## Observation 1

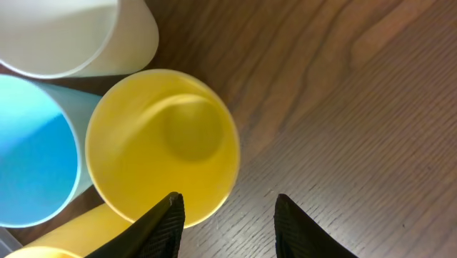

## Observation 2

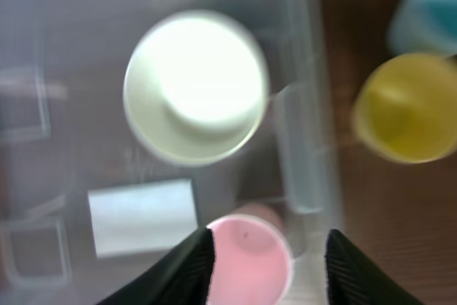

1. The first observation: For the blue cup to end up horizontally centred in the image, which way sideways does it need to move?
Right.
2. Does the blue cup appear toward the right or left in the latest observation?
Right.
